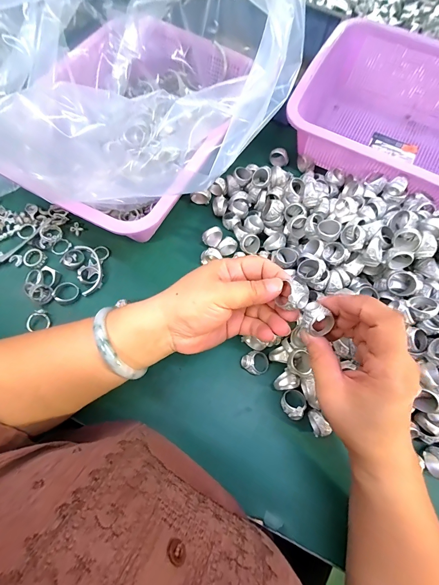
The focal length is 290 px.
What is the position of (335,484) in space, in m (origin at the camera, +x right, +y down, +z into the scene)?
(0.109, 0.181, 0.277)

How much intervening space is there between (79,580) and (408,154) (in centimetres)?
56.2

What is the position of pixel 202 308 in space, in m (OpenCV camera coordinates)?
(-0.013, 0.012, 0.223)

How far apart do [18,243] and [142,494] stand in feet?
1.03

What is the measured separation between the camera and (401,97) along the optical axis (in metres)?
0.46

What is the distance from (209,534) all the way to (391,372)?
6.42 inches

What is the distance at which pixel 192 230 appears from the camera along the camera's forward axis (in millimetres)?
381

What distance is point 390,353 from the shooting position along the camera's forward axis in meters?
0.19

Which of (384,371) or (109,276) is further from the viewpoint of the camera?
(109,276)

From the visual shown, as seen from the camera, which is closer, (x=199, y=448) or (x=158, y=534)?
(x=158, y=534)

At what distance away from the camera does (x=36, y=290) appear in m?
0.32

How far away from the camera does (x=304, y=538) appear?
266 mm

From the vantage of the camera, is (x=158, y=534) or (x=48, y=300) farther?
(x=48, y=300)

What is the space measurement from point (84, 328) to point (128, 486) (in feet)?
0.42

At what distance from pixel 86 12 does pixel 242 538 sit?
2.423 feet

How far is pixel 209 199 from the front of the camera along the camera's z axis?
1.276 feet

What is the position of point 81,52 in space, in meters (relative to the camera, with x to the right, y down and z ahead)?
(-0.170, -0.295, 0.363)

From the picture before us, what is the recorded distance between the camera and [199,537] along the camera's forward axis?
0.20 m

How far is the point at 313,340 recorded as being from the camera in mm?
237

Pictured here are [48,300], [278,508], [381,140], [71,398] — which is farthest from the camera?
[381,140]

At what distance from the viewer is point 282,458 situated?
295 mm

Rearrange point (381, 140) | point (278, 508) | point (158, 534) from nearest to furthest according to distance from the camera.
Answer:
1. point (158, 534)
2. point (278, 508)
3. point (381, 140)

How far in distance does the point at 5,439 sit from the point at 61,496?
0.248 ft
